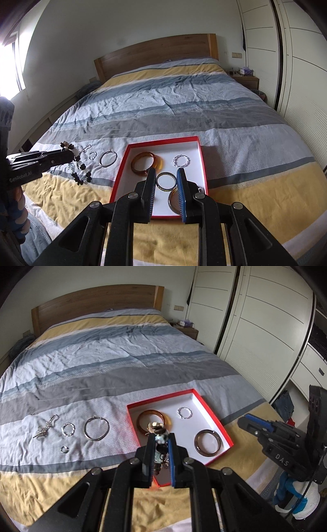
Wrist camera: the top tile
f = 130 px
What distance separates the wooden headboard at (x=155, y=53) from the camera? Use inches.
57.0 inches.
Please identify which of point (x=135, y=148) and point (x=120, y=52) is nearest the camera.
Point (x=135, y=148).
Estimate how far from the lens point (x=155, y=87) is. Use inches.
36.7 inches.
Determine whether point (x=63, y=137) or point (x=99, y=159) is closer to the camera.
Point (x=99, y=159).
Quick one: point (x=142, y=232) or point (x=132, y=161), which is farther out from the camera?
Point (x=132, y=161).
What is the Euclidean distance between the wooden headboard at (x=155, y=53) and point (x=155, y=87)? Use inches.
37.2 inches.
